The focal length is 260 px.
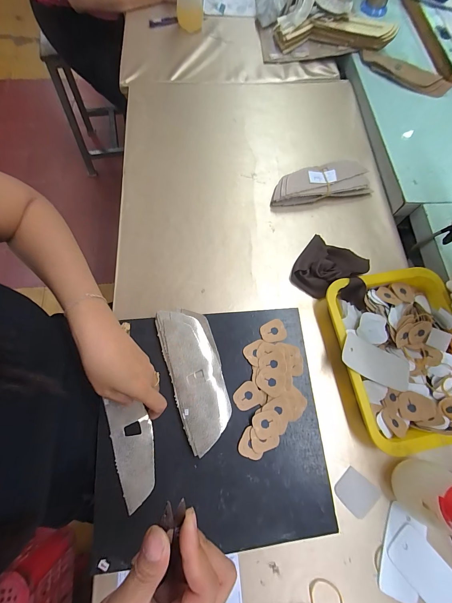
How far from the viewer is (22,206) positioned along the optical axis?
0.30m

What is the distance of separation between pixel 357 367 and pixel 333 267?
0.562 ft

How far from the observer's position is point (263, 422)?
1.187 ft

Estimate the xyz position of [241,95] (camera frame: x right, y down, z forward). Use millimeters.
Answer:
(35, -471, 600)

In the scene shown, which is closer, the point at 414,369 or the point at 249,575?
the point at 249,575

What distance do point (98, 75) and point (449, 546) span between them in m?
1.44

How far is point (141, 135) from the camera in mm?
558

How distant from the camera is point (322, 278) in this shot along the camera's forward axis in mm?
448

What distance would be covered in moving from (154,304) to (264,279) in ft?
0.65

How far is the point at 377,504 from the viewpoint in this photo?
361mm

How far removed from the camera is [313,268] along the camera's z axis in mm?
453

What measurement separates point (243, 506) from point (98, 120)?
1770 mm

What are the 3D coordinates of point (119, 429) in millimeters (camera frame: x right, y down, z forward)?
(-144, 172, 354)

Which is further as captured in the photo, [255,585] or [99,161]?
[99,161]

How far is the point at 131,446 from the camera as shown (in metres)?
0.35

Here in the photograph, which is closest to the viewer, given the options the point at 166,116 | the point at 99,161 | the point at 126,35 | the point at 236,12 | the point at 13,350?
the point at 13,350

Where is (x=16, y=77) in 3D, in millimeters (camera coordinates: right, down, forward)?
(-1269, -1356, 1588)

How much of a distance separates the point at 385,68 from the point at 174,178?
0.55 m

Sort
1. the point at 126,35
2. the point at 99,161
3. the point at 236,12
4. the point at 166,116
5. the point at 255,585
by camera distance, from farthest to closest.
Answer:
the point at 99,161
the point at 236,12
the point at 126,35
the point at 166,116
the point at 255,585

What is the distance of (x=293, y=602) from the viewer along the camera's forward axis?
0.32 m

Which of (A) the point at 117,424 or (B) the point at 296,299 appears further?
(B) the point at 296,299

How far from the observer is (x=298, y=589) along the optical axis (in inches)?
12.92

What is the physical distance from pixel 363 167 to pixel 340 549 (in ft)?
2.07
